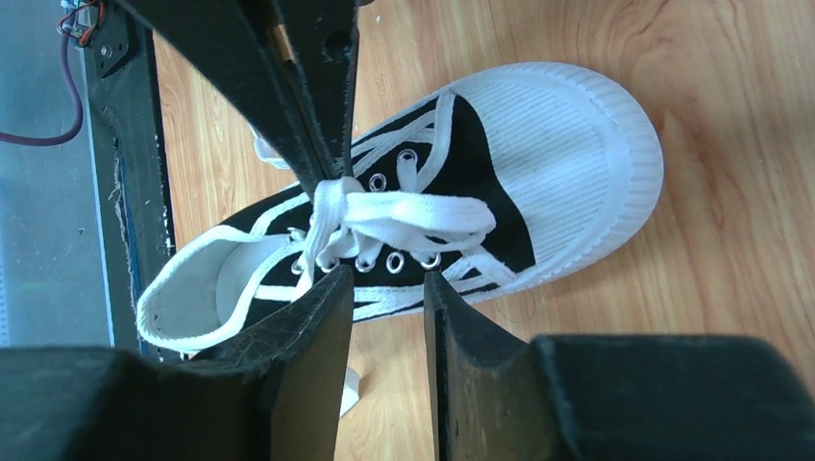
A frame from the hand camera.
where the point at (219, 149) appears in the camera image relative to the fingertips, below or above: Above.
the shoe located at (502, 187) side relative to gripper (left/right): Right.
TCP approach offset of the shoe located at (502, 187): 2.5 cm.
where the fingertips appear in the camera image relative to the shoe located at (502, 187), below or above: Below.
